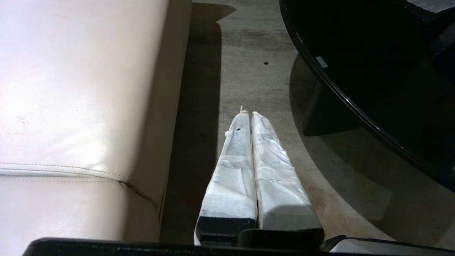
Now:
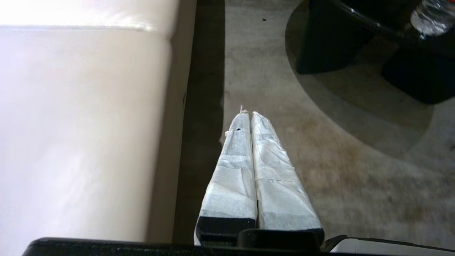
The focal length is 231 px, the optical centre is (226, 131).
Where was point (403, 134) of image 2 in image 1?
[431, 221]
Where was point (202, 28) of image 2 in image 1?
[194, 75]
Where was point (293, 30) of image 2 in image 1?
[298, 76]
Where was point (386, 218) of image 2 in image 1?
out of view
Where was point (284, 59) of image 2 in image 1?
[288, 116]
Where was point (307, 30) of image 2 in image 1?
[317, 100]
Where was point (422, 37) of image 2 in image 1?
out of view
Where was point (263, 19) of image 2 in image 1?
[265, 62]
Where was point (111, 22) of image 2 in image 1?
[38, 166]
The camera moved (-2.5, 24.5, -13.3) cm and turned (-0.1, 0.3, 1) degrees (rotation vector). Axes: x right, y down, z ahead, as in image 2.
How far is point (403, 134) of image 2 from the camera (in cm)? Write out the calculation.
Match in image 1: (431, 221)
Lens distortion: small
Corrected for the turn = (431, 221) rotated by (0.1, -0.3, -1) degrees = (430, 217)
Disparity in y = 217 - 134 = 83 px
Pixels from centre = 217 - 131 = 86 px
Depth = (focal length * move down - pixels from centre * move ahead) / disparity = (231 * 24.5 - 86 * (-13.3)) / 83 = (5659.5 - (-1143.8)) / 83 = 6803.3 / 83 = 82.0 cm
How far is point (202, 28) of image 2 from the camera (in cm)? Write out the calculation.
Match in image 1: (194, 75)
Lens distortion: small
Corrected for the turn = (194, 75) rotated by (0.1, -0.3, -1) degrees = (192, 75)
Disparity in y = 75 - 28 = 47 px
Pixels from centre = 75 - 131 = -56 px
Depth = (focal length * move down - pixels from centre * move ahead) / disparity = (231 * 24.5 - (-56) * (-13.3)) / 47 = (5659.5 - 744.8) / 47 = 4914.7 / 47 = 104.6 cm
